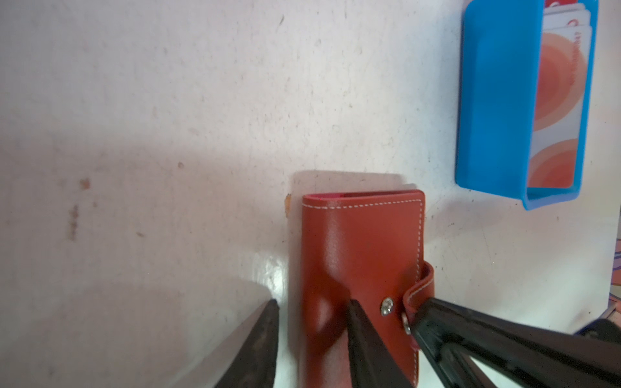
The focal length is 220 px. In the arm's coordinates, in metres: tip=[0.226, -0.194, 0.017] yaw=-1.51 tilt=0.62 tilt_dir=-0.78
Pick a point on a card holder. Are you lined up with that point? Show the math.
Card holder: at (363, 262)
Spot straight below the gripper: (311, 316)
Gap right in the picture ≈ 0.023 m
Gap up in the picture ≈ 0.021 m
Picture right, in the arm's axes = (cos(yaw), sin(yaw)) = (cos(-1.51), sin(-1.51)) = (0.061, -0.998)
Picture up, in the arm's axes = (-sin(yaw), cos(yaw)) = (0.998, 0.061)
Move = gap right × picture right + gap up × picture up = 0.023 × (0.061, -0.998) + 0.021 × (0.998, 0.061) = (0.022, -0.022) m
Target = tip + move = (0.226, -0.194) + (0.022, -0.022) = (0.248, -0.216) m
Length of the move = √(0.022² + (-0.022)²) = 0.031 m
Lined up (within 0.02 m)? 0.031 ≥ 0.02, so no
